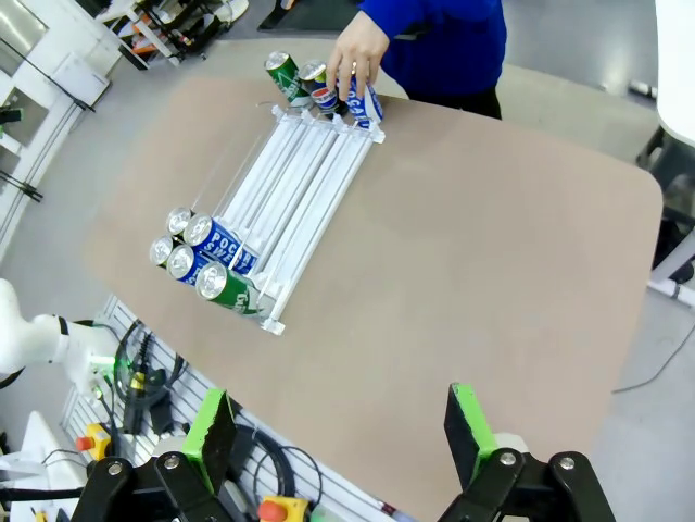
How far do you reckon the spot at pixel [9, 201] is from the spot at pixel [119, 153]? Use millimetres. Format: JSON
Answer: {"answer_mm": 1724}
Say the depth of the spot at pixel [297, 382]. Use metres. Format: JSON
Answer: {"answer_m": 0.571}
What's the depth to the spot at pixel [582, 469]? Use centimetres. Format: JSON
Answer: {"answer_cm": 8.0}
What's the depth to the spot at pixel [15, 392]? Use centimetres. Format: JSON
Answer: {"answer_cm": 225.8}
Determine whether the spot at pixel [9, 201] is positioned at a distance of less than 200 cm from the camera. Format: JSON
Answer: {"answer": false}
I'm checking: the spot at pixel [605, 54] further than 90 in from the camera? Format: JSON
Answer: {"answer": false}
